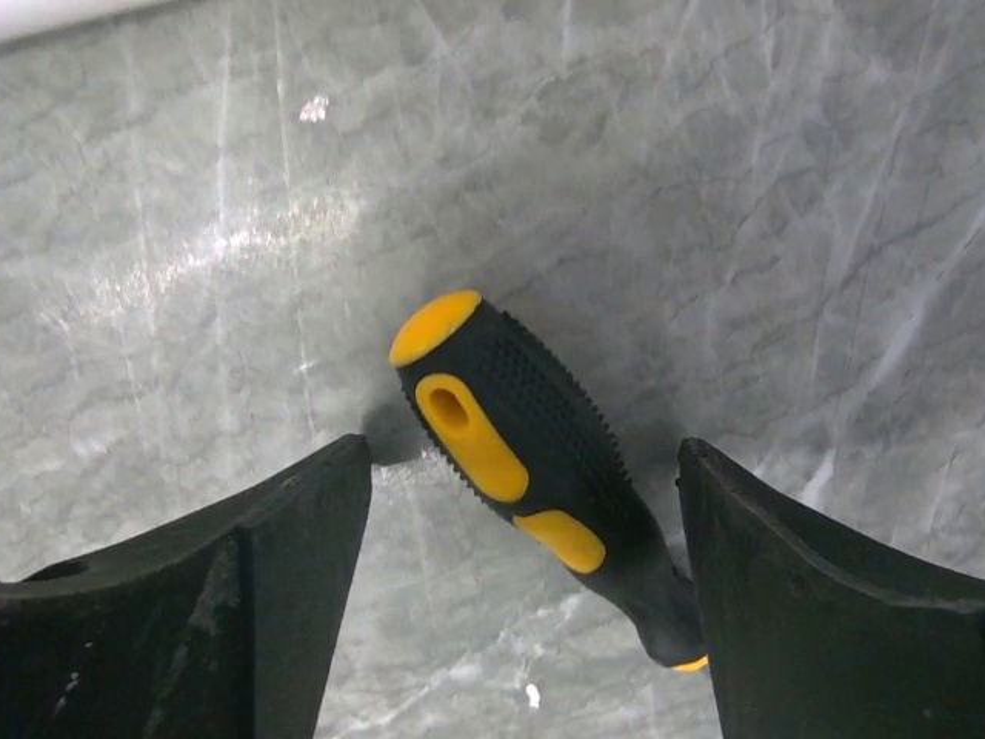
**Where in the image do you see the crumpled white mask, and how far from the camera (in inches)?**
I don't see the crumpled white mask anywhere in the frame.

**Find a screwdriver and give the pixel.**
(x=499, y=401)

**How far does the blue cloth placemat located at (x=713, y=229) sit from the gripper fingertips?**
I can't spot any blue cloth placemat.

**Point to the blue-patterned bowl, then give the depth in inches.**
I can't spot any blue-patterned bowl.

